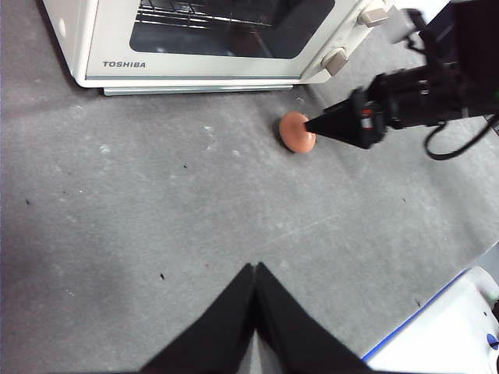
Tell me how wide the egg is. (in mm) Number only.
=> 34
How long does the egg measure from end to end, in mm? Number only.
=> 59
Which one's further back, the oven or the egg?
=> egg
